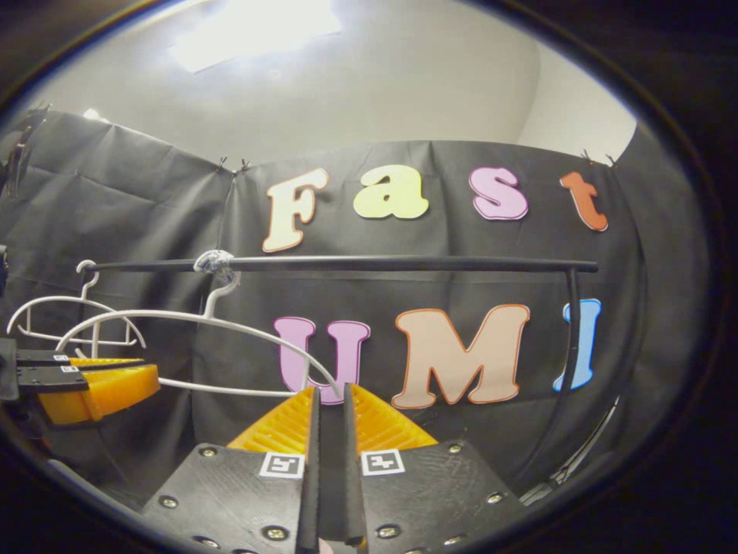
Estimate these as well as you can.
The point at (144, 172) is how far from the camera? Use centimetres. About 55.1 centimetres.
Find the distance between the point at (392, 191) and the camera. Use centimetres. About 77.8 centimetres.
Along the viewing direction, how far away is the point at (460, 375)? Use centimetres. About 55.3 centimetres.
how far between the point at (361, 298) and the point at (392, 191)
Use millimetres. About 419 millimetres.
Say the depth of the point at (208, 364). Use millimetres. About 661 millimetres.
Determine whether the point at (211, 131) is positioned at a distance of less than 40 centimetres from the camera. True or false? False.
